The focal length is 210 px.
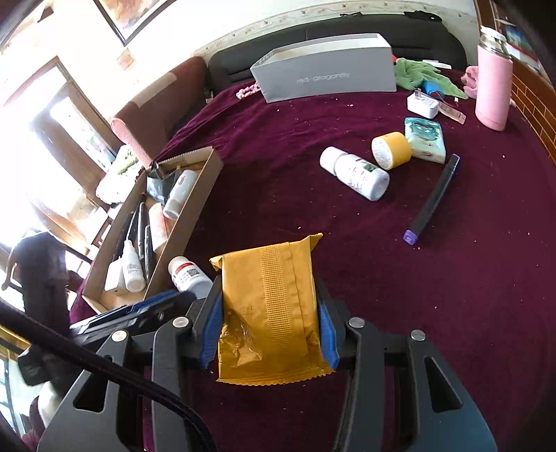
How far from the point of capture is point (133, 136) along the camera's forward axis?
42.02 inches

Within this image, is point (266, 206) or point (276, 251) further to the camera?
point (266, 206)

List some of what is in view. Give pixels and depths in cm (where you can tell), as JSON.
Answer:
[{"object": "black headboard", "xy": [347, 24]}, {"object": "maroon bedspread", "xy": [347, 243], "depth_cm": 19.0}]

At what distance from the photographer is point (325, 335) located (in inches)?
2.91

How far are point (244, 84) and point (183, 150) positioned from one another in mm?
329

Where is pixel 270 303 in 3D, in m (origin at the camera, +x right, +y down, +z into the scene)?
(0.001, 0.032, 0.088)

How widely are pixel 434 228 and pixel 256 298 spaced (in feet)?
0.591

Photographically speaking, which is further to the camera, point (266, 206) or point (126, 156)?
point (126, 156)

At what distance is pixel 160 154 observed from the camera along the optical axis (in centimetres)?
47.9

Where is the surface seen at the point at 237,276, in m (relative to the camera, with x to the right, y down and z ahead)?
(-0.014, 0.022, 0.096)

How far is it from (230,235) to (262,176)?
0.094m

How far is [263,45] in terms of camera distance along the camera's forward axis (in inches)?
41.10

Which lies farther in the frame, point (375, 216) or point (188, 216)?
point (188, 216)

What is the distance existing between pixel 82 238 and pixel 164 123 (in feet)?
7.269

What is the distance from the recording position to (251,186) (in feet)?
0.935

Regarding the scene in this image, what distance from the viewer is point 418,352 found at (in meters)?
0.051

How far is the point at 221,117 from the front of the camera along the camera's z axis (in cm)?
45.2

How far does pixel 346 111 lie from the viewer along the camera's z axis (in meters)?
0.305
